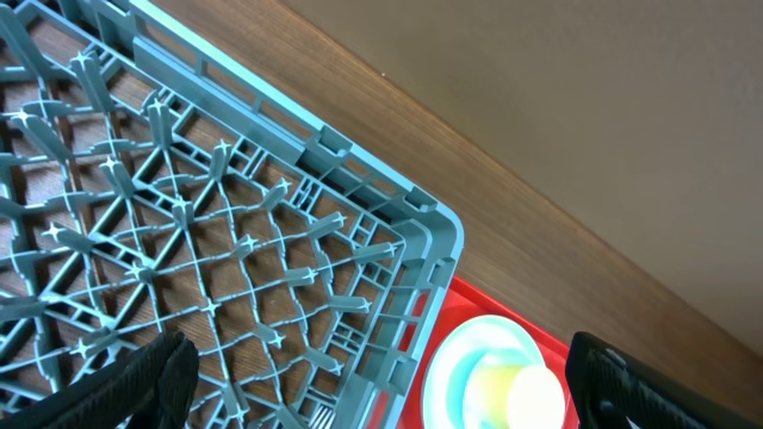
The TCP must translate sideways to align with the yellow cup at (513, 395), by 4.9 in right.
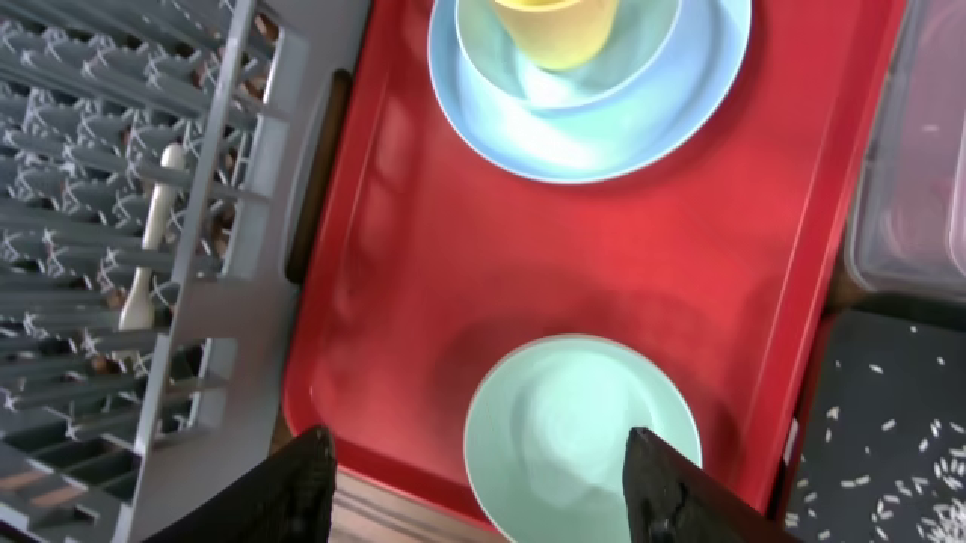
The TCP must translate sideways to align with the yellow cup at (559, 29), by 1.6 in right.
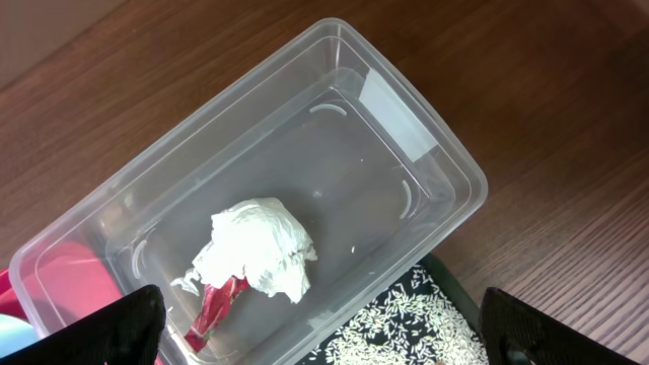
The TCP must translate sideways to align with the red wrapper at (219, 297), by 3.7 in left.
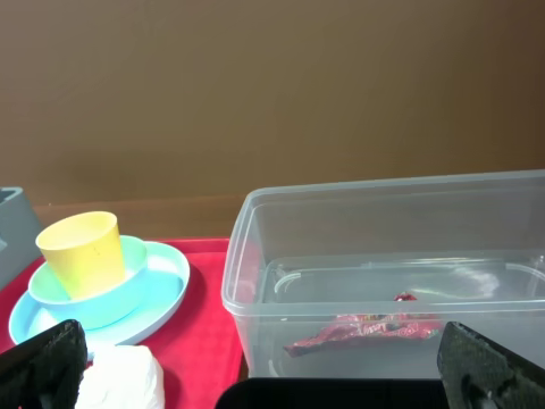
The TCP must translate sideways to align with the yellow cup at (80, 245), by 6.6 in left.
